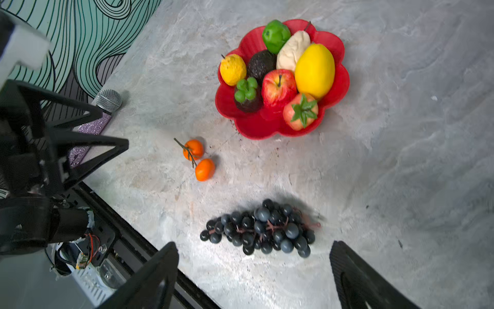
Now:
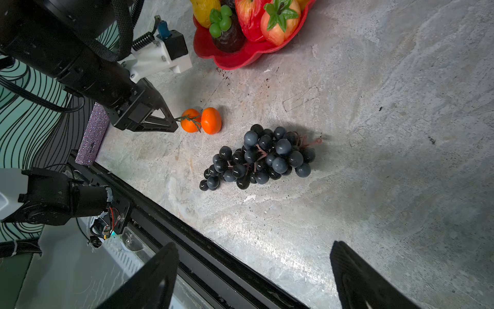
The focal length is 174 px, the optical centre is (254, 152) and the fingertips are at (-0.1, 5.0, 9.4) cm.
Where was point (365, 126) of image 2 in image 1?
[354, 218]
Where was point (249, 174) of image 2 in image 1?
[255, 242]
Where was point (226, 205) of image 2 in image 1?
[224, 259]
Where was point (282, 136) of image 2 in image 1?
[290, 215]
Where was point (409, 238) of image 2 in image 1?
out of view
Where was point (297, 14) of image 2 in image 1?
[316, 115]
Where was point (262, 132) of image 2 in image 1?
[272, 208]
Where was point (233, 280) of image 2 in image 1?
out of view
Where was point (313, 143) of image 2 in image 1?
[314, 225]
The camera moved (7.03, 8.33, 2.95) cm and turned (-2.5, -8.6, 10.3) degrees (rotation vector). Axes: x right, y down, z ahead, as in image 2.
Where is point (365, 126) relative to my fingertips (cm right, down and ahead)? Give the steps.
Same point in image 1: (354, 218)
Lens distortion: small, but non-square pixels can throw off triangulation
Depth ≈ 22.0 cm
Right of the camera ≈ 14.0 cm
Down from the camera ≈ -3.0 cm
From the fingertips = (right, down, depth) − fingertips = (14.0, -3.0, 22.0) − (-0.1, 5.0, 9.4) = (14.1, -8.0, 12.6) cm
Would the fingertips close on that exact spot? no
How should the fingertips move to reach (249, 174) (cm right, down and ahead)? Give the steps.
Same point in image 1: (255, 242)
Lens distortion: small, but non-square pixels can throw off triangulation
Depth ≈ 24.0 cm
Right of the camera = (x − centre x) × depth ÷ focal length = (249 − 254) × 24.0 ÷ 174 = -0.7 cm
Down from the camera = (y − centre y) × depth ÷ focal length = (174 − 152) × 24.0 ÷ 174 = 3.0 cm
From the fingertips = (right, down, depth) − fingertips = (-0.7, 3.0, 24.0) − (-0.1, 5.0, 9.4) = (-0.6, -2.0, 14.6) cm
Would the fingertips close on that exact spot? no
